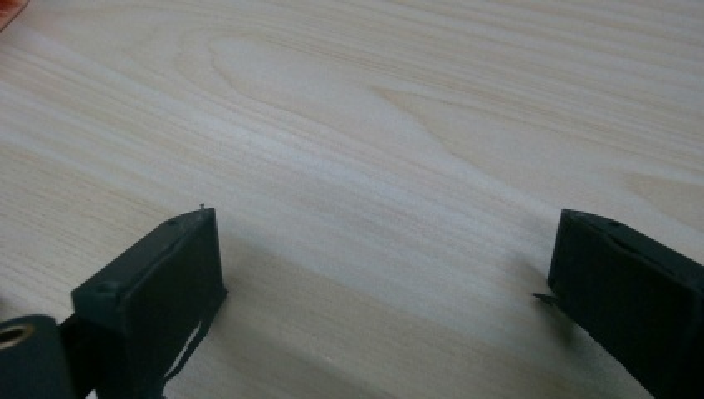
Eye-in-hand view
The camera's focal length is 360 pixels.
### Where along the depth axis is the spot at pixel (x=402, y=173), counting from the camera?
[A] 4.5 inches [B] 9.0 inches
[A] 4.5 inches

### Estimate the camera's range to the spot at pixel (x=535, y=273).
[A] 0.4 inches [B] 3.9 inches [C] 0.9 inches [D] 1.9 inches
[B] 3.9 inches

### What's the z-distance of the spot at pixel (x=396, y=62) from the camera?
[A] 8.5 inches [B] 5.4 inches [C] 3.5 inches [D] 2.2 inches
[B] 5.4 inches

### how far away is the spot at pixel (x=402, y=173) from the spot at pixel (x=396, y=62)
[A] 3.2 inches [B] 2.0 inches [C] 1.2 inches
[B] 2.0 inches

### How far would I have to move to get from the spot at pixel (x=535, y=273) to the spot at pixel (x=168, y=127) in a straight line?
[A] 20.3 inches [B] 10.0 inches [C] 41.1 inches [D] 4.9 inches
[D] 4.9 inches

### Going by depth from the camera, is the spot at pixel (x=319, y=78) the nearer one relative to the spot at pixel (x=329, y=260)?
[A] Yes [B] No
[B] No

